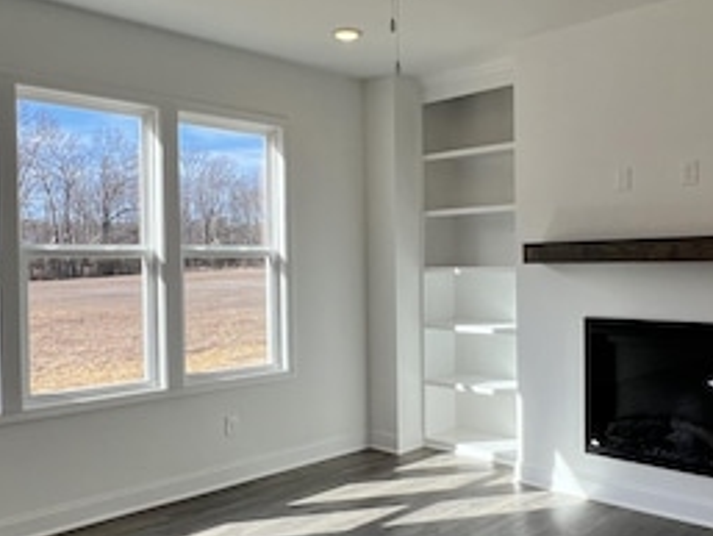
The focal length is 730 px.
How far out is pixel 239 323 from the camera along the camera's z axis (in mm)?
4790

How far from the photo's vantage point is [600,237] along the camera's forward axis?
3.98m

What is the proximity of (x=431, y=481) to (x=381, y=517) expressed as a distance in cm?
69

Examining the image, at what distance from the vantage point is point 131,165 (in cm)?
430

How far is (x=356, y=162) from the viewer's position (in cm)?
536

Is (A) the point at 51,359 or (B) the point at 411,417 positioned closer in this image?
(A) the point at 51,359

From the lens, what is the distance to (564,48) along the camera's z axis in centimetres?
416

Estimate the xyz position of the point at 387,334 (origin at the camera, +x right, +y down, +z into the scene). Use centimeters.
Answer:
(25, 49, 526)

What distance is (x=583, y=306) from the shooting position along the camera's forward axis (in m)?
4.09

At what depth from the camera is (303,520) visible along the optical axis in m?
3.89

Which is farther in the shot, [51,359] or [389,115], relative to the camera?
[389,115]

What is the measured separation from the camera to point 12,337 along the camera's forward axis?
12.3ft

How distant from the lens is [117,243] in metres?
4.22

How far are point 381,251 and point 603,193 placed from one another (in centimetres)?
179

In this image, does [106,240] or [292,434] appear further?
[292,434]

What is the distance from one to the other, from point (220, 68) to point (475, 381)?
2.67 meters

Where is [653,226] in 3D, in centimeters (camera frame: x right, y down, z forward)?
(159, -21, 377)

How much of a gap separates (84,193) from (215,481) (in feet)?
6.07

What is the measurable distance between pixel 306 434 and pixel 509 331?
155cm

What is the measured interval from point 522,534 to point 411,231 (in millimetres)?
2372

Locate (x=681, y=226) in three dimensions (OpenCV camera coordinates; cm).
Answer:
(169, -21, 365)
